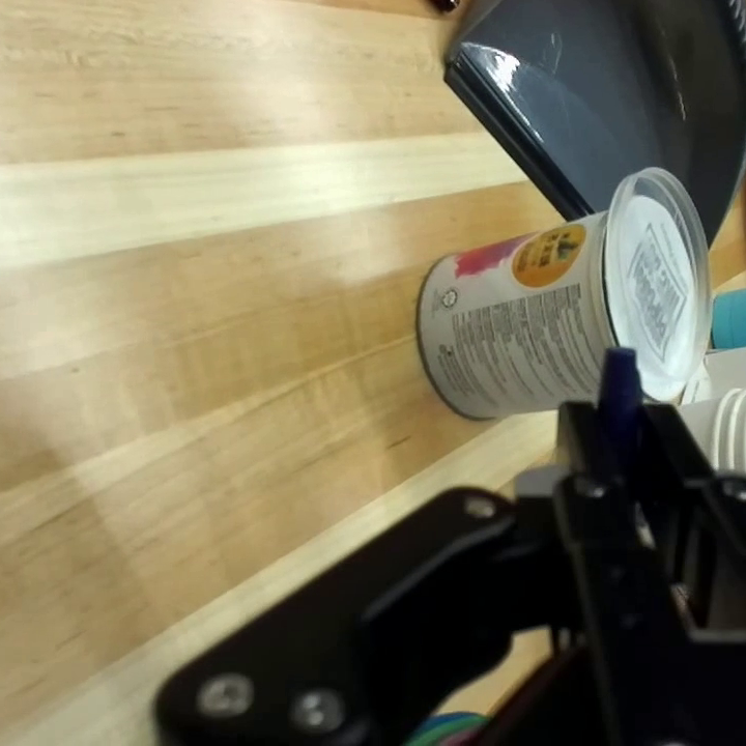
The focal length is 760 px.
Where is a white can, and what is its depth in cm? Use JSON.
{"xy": [590, 286], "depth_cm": 25.8}
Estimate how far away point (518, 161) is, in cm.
38.1
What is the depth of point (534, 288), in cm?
27.3
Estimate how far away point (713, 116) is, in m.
0.52
